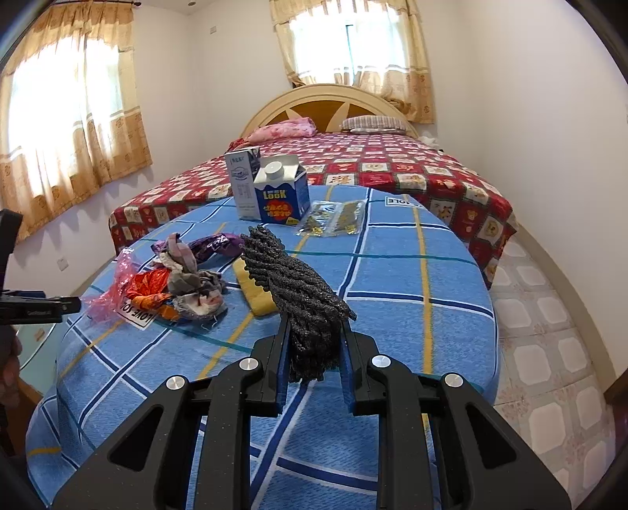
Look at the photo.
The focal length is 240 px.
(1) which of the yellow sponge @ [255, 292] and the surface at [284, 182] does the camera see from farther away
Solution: surface at [284, 182]
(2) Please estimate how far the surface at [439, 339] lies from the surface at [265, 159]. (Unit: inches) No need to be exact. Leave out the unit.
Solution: 14
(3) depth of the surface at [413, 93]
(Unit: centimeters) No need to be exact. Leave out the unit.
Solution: 183
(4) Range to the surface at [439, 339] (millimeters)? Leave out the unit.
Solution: 159
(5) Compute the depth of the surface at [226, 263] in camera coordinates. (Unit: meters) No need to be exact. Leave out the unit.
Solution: 0.30
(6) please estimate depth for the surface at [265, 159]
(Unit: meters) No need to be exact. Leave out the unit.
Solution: 0.37
